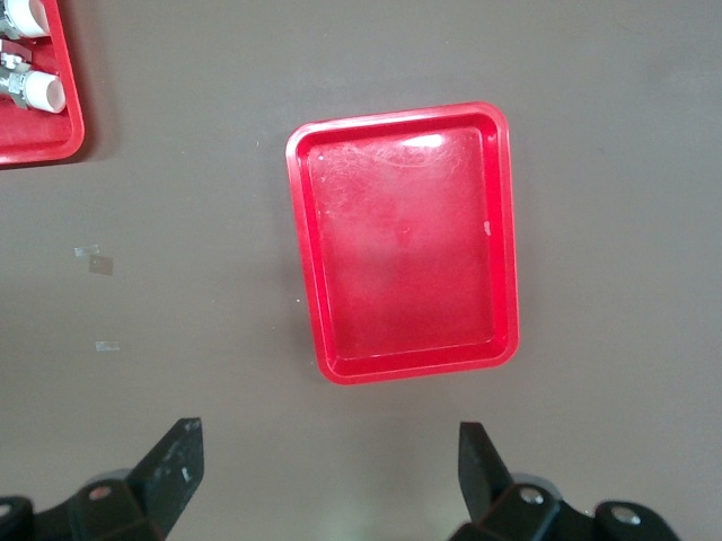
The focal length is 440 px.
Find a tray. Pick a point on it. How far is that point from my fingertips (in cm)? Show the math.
Where the fingertips would meet: at (335, 431), depth ≈ 16.4 cm
Tray: at (402, 194), depth ≈ 54.9 cm
Forward = object depth - fingertip depth = 54.9 - 16.4 = 38.5 cm
Right of the fingertips ≈ 5.9 cm
Down from the fingertips ≈ -15.8 cm
Distance = √(forward² + right² + down²) = √(38.5² + 5.9² + (-15.8)²) = 42.0 cm
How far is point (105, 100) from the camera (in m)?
0.52
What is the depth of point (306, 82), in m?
0.52
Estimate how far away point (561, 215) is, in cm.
55.9
